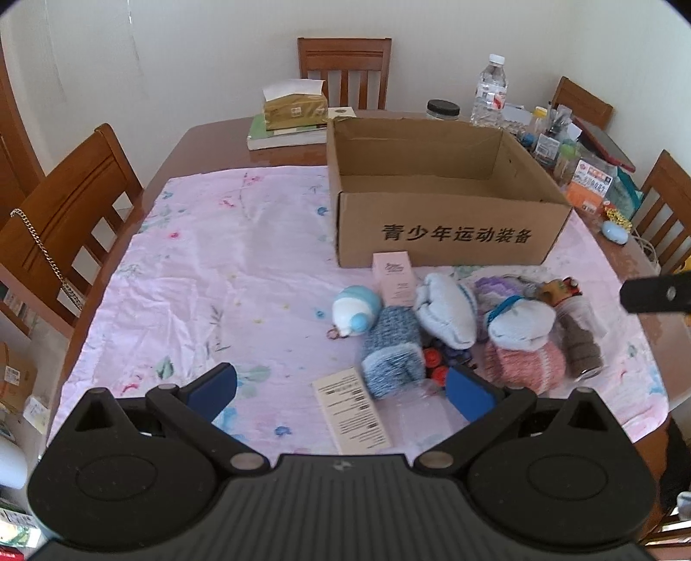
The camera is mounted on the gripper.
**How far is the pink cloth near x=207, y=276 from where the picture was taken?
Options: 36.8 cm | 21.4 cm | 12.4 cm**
36.8 cm

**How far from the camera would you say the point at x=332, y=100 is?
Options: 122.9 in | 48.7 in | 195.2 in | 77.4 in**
48.7 in

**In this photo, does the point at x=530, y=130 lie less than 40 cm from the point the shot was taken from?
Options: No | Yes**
No

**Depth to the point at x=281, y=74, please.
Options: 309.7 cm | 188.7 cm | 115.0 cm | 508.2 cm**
115.0 cm

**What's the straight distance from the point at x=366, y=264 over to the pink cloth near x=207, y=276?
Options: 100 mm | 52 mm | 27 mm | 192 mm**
192 mm

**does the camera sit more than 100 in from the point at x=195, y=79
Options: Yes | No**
No

